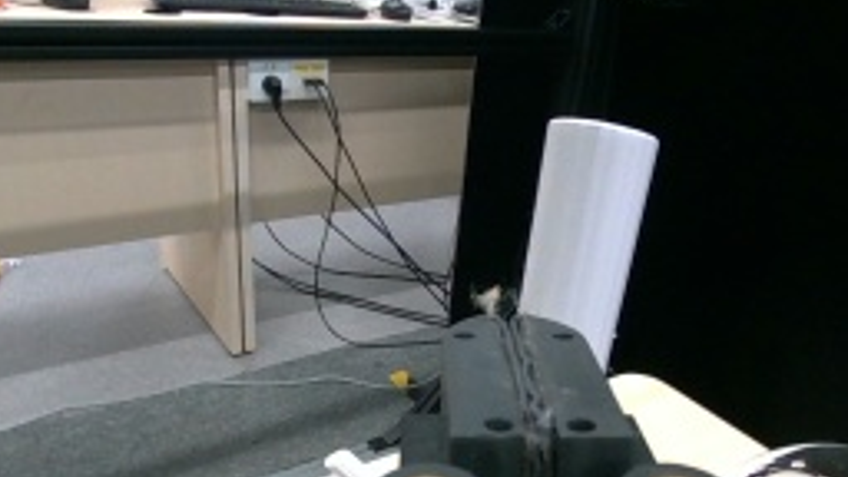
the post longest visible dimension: 3.4 centimetres
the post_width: 1.9 centimetres
